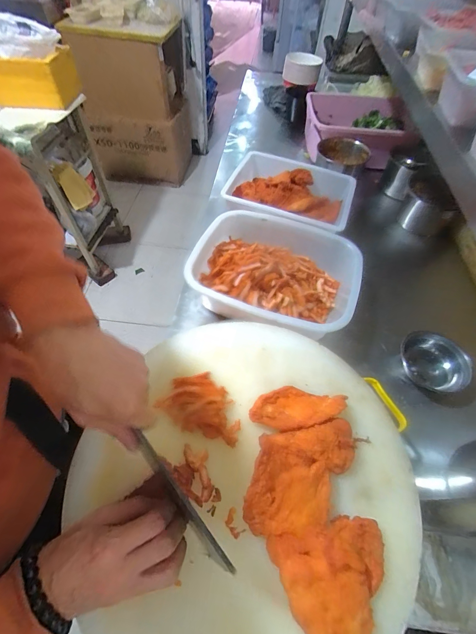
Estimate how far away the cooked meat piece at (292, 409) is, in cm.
38.0
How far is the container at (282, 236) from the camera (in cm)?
60.1
